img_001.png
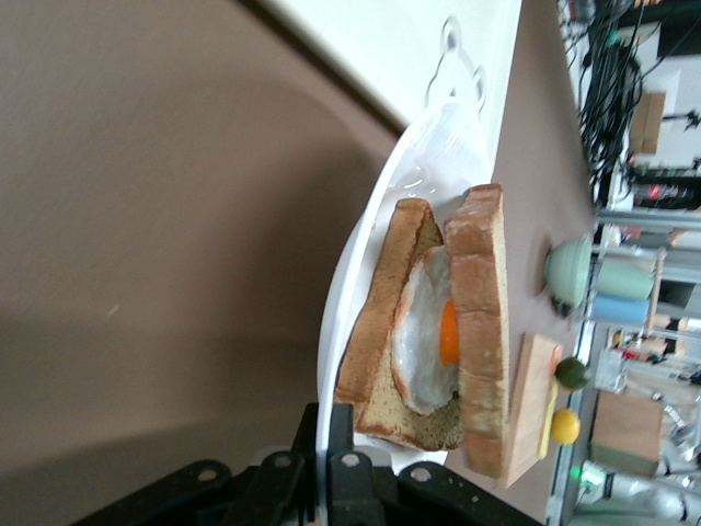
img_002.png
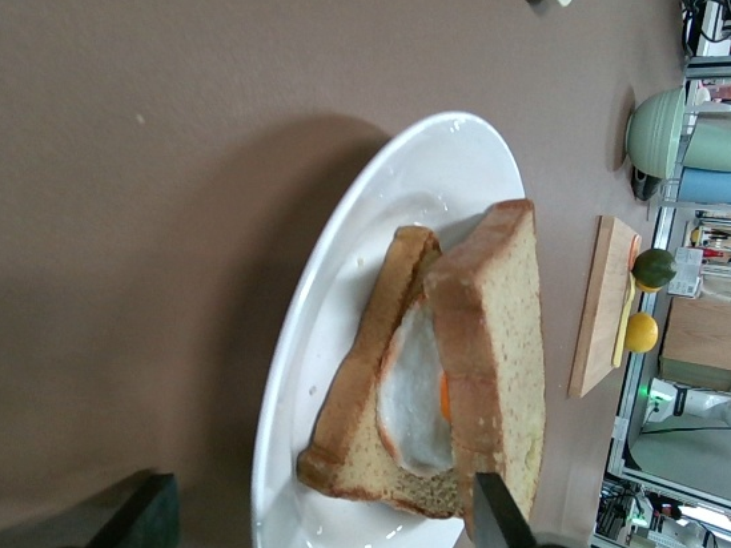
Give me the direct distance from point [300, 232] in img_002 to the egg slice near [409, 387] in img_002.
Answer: About 3.0 inches, straight-line.
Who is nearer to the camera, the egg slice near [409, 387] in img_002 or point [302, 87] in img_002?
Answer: Looks like point [302, 87] in img_002.
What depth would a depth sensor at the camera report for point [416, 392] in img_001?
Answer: The camera is 7.7 inches from point [416, 392] in img_001.
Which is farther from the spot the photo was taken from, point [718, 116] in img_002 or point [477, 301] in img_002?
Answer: Farther: point [718, 116] in img_002
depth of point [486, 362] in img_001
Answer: Maybe 6.9 inches.
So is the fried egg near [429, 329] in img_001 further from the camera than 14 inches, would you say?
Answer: no
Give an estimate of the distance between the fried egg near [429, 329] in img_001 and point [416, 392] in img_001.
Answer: Estimated: 1.2 inches.
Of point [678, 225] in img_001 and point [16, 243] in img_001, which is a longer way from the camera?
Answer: Point [678, 225] in img_001.
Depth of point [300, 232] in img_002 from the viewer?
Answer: Approximately 7.1 inches.
